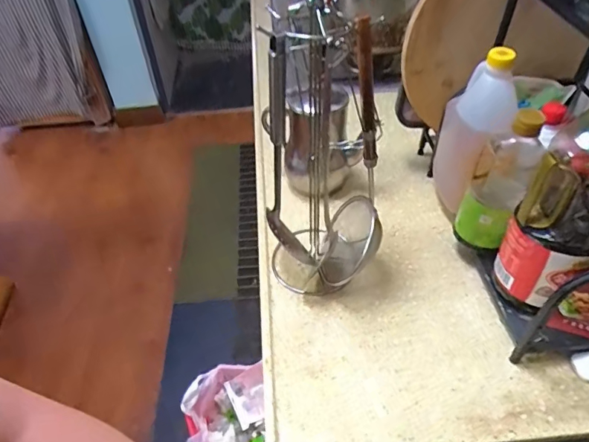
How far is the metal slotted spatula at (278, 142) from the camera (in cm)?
55.3
